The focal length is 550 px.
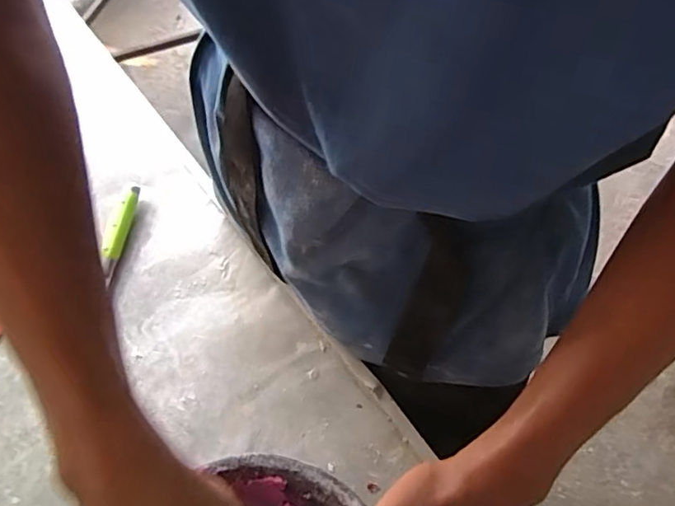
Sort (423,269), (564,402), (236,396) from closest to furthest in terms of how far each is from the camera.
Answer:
1. (564,402)
2. (423,269)
3. (236,396)

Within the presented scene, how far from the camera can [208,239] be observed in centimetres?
54.5

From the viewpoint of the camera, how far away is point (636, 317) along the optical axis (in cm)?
29.1

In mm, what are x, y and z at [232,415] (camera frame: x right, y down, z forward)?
(-88, 139, 452)

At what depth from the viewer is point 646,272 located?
292 mm

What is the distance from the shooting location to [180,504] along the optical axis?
245 mm

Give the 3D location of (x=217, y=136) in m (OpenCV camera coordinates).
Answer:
(-0.086, -0.082, 0.408)

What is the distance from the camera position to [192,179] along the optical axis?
58.2 cm

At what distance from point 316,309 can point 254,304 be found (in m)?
0.093

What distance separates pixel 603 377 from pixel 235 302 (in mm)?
319

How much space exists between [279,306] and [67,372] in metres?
0.285

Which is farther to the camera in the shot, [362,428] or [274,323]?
[274,323]

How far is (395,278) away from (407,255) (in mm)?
26

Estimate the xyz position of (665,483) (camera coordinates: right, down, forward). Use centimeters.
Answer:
(63.3, 44.7, 102.9)

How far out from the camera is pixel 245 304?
50.5 centimetres

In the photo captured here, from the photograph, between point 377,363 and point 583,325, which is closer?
point 583,325

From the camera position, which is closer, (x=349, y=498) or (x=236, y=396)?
(x=349, y=498)

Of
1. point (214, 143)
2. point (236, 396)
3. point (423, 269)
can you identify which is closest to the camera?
point (423, 269)

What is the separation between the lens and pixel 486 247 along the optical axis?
0.337 meters

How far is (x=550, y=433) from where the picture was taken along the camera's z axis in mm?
307

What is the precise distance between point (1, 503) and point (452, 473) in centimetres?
36.9

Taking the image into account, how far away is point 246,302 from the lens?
50.6 cm

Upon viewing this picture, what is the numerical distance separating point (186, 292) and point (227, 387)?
0.342ft
